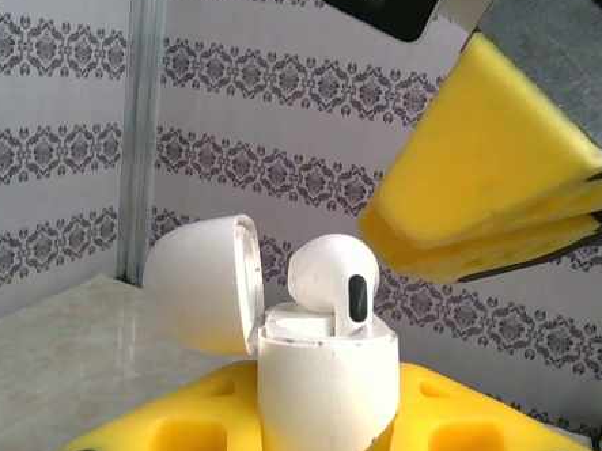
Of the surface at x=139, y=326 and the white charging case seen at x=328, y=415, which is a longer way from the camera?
surface at x=139, y=326
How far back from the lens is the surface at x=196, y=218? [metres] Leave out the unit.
0.85
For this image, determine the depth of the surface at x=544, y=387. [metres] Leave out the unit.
0.68
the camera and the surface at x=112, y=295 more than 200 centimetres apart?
No.
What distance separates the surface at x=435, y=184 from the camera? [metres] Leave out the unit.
0.10
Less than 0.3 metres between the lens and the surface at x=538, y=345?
No.
